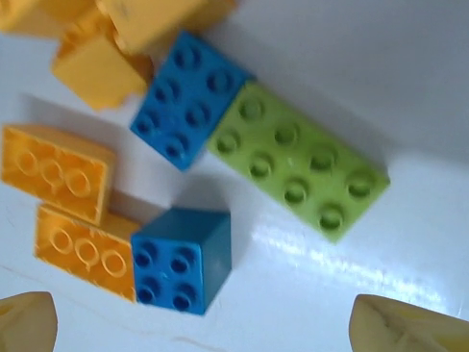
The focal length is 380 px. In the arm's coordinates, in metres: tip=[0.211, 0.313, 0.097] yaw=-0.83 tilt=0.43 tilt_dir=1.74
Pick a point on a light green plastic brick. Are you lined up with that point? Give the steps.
Light green plastic brick: at (294, 160)
Going straight down, the gripper lands at: (270, 211)
Error right in the picture: about 0.012 m
Error up in the picture: about 0.028 m
Picture right, in the arm's axes = (cos(yaw), sin(yaw)) = (cos(-0.83), sin(-0.83)) = (0.675, -0.738)
Picture up, in the arm's axes = (-sin(yaw), cos(yaw)) = (0.738, 0.675)
Move = error right * picture right + error up * picture up = 0.012 * (0.675, -0.738) + 0.028 * (0.738, 0.675) = (0.029, 0.010) m
Target = tip + move = (0.211, 0.313) + (0.029, 0.010) = (0.240, 0.323) m
Distance to move = sqrt(0.029^2 + 0.010^2) = 0.031 m
Lined up (within 0.02 m)? 0.031 >= 0.02, so no
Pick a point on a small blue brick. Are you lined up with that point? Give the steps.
Small blue brick: at (196, 85)
Going straight down, the gripper lands at: (270, 211)
Error right in the picture: about -0.027 m
Error up in the picture: about 0.055 m
Picture right, in the arm's axes = (cos(yaw), sin(yaw)) = (cos(-0.83), sin(-0.83)) = (0.675, -0.738)
Picture up, in the arm's axes = (-sin(yaw), cos(yaw)) = (0.738, 0.675)
Move = error right * picture right + error up * picture up = -0.027 * (0.675, -0.738) + 0.055 * (0.738, 0.675) = (0.022, 0.057) m
Target = tip + move = (0.211, 0.313) + (0.022, 0.057) = (0.233, 0.370) m
Distance to move = sqrt(0.022^2 + 0.057^2) = 0.061 m
Lined up (within 0.02 m)? 0.061 >= 0.02, so no
